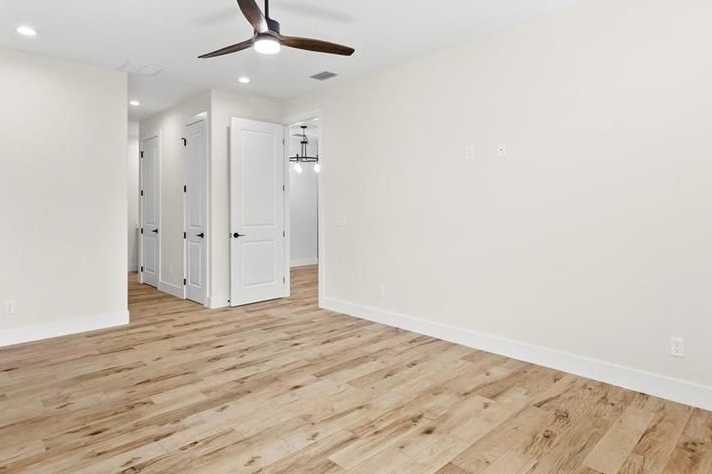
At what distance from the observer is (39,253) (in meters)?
4.35

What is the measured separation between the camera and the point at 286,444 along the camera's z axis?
7.95ft

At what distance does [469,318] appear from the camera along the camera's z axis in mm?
4111

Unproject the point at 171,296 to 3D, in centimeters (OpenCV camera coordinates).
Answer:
(-270, 85, 640)

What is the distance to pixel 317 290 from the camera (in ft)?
22.4

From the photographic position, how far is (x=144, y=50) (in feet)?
13.3

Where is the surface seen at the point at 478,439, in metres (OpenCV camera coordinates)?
(0.68, 1.11, 2.48)

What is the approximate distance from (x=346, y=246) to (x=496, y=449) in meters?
3.24

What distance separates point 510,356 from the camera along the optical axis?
3789 mm

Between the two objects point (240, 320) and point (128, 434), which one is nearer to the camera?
point (128, 434)

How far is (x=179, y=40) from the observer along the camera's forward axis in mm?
3822

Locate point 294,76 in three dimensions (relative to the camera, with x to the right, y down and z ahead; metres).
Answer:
(-0.72, -1.90, 4.94)

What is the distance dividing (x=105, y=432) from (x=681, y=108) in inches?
161

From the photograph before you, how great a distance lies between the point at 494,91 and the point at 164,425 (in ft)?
11.7

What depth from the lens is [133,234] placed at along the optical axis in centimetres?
841

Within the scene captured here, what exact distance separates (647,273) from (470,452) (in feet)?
5.91

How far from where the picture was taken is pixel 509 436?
251cm

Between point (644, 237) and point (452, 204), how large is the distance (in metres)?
1.61

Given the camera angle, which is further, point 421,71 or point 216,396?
point 421,71

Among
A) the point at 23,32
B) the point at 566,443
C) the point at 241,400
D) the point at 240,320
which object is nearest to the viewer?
the point at 566,443

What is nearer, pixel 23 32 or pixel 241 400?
pixel 241 400

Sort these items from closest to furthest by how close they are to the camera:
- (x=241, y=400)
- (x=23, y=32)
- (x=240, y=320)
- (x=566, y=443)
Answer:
1. (x=566, y=443)
2. (x=241, y=400)
3. (x=23, y=32)
4. (x=240, y=320)

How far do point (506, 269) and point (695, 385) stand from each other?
1445 millimetres
